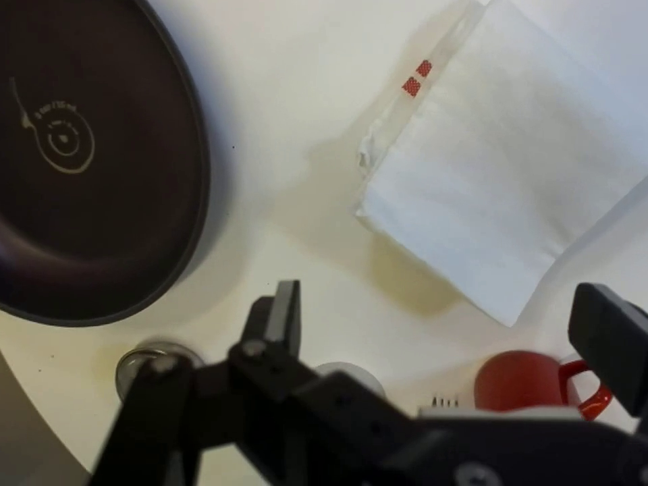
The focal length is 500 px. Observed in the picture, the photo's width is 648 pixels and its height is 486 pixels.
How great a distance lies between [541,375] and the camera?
1.200 feet

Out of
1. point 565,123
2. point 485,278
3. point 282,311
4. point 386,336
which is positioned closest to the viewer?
point 282,311

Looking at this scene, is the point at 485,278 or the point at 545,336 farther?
the point at 545,336

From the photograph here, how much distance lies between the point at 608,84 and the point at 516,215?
0.104 meters

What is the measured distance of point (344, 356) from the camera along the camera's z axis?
449 mm

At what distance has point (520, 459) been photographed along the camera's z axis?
85mm

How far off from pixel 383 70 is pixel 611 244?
0.211 meters

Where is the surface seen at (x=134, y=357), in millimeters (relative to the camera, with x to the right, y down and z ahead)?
(-180, 109, 478)

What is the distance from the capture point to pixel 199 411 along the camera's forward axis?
0.348ft

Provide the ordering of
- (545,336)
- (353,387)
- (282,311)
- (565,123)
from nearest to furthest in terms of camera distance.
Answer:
(353,387) → (282,311) → (565,123) → (545,336)

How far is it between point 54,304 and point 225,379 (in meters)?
0.388

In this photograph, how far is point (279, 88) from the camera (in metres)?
0.379

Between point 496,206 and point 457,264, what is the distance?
0.158 ft

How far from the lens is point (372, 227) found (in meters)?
0.349

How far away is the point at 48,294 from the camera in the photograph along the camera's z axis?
17.57 inches

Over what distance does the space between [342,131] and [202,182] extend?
111mm

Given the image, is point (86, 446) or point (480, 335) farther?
point (86, 446)

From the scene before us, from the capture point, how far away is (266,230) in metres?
0.424

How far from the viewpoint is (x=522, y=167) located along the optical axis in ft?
1.088

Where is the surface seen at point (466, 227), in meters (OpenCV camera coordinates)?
(0.100, -0.011, 0.345)

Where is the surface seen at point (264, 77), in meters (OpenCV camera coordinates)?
(-0.045, -0.126, 0.379)

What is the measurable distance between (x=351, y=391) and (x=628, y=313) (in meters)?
0.089

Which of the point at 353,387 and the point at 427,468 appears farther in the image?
the point at 353,387
